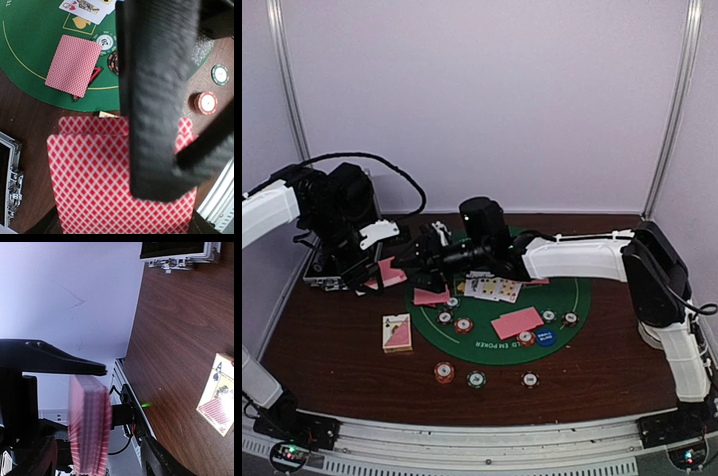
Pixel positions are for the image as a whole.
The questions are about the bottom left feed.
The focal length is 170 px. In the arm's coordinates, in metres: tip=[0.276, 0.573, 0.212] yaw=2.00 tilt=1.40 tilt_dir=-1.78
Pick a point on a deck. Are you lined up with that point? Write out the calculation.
Deck: at (89, 422)
Where the gripper would land if lowered straight down: (98, 446)
Offset right in the picture: about 0.013 m (measured parallel to the ground, though from here the point appears left of the landing spot)
Offset up in the picture: about 0.018 m
Picture right, in the arm's axes = (cos(yaw), sin(yaw)) = (cos(2.00), sin(2.00)) = (-0.416, 0.909)
Picture up, in the arm's axes = (-sin(yaw), cos(yaw)) = (-0.909, -0.416)
Move = offset right * picture right + offset up * picture up = 0.013 * (-0.416, 0.909) + 0.018 * (-0.909, -0.416) = (-0.022, 0.004) m
Goal = tip + move = (0.276, 0.573) + (-0.022, 0.004) = (0.254, 0.577) m
Length of the move = sqrt((-0.022)^2 + 0.004^2) = 0.022 m
Lined up (within 0.02 m)? 0.022 >= 0.02, so no
